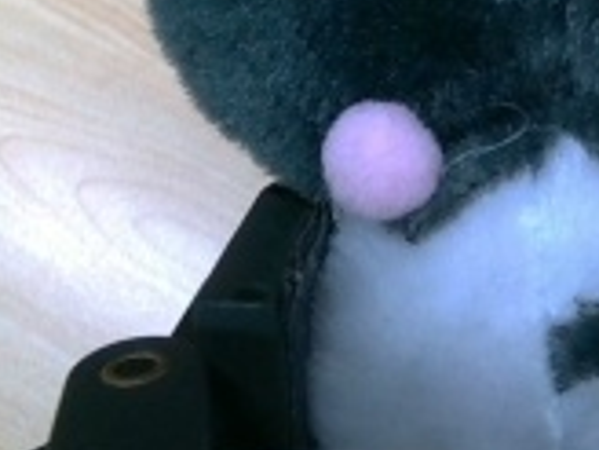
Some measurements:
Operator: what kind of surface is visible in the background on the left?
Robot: It's a light surface with a wood-grain pattern.
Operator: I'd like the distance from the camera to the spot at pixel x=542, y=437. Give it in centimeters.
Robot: 6.9 centimetres
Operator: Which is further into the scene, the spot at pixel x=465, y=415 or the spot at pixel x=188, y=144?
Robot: The spot at pixel x=188, y=144
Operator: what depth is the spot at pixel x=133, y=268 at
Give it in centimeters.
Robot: 25.5 centimetres
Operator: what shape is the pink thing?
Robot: It's round, like a small ball.
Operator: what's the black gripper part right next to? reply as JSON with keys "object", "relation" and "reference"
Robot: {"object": "black gripper part", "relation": "next to", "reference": "furry plush item"}
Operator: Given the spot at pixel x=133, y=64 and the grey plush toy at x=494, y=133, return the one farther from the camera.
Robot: The spot at pixel x=133, y=64
